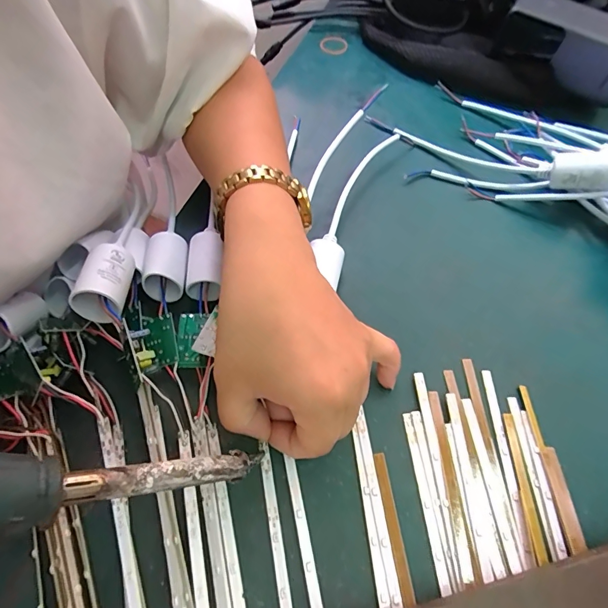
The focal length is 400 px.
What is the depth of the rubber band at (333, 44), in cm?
45.7
